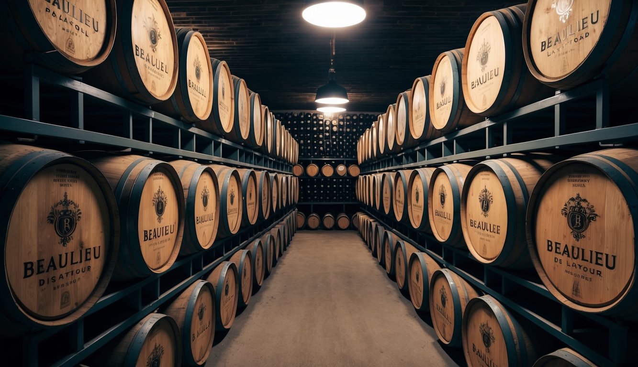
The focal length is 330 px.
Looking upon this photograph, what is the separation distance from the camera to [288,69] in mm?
7863

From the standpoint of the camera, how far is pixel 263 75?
27.3ft

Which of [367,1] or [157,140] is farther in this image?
[367,1]

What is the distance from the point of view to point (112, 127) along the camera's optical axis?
2.90 metres

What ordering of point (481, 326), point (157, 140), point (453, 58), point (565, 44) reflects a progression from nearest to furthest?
point (565, 44)
point (481, 326)
point (453, 58)
point (157, 140)

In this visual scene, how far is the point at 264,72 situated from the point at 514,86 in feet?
22.8

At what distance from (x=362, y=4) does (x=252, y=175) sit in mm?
2301

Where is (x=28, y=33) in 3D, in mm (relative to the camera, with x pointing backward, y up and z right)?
(-1107, 509, -983)

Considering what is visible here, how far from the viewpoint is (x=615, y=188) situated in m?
1.22

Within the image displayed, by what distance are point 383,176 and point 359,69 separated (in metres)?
3.48

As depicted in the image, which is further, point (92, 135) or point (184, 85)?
point (184, 85)

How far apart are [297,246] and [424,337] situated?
5.00 meters

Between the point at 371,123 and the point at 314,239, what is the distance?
4796 millimetres

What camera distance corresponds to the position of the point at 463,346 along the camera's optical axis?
2473 mm

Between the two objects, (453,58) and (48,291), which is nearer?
(48,291)

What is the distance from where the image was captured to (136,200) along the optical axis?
169cm

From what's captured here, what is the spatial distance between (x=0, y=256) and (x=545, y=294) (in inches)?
89.1

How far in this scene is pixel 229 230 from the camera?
3.19 meters

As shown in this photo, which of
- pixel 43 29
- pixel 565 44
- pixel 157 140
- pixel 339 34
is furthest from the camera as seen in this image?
pixel 339 34

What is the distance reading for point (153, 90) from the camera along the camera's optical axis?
1.97 m

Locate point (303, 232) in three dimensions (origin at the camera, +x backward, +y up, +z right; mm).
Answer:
(-10258, -1540, -481)

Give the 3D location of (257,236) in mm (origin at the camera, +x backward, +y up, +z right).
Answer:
(-4977, -813, -933)

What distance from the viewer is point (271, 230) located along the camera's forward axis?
19.5 ft
